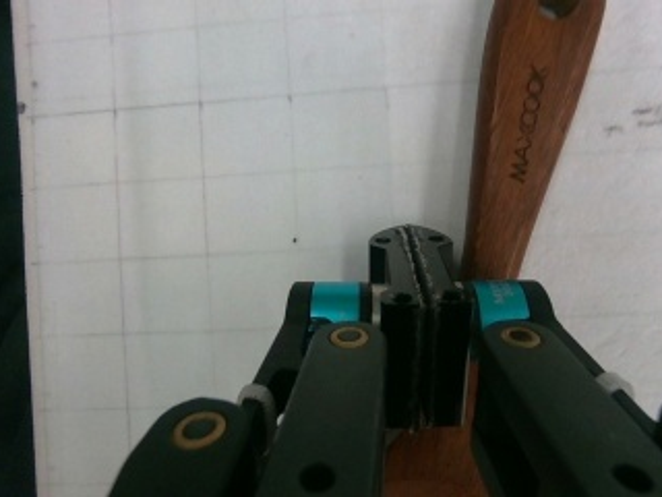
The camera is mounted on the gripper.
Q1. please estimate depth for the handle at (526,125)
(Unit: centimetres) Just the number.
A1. 9.3

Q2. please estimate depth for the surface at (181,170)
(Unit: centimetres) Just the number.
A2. 12.0

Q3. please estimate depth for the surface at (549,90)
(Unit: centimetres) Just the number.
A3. 9.2

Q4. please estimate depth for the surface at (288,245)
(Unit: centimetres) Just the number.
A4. 11.5

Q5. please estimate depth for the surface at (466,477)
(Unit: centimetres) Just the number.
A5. 8.9

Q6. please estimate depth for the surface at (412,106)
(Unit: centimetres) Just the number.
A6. 10.9

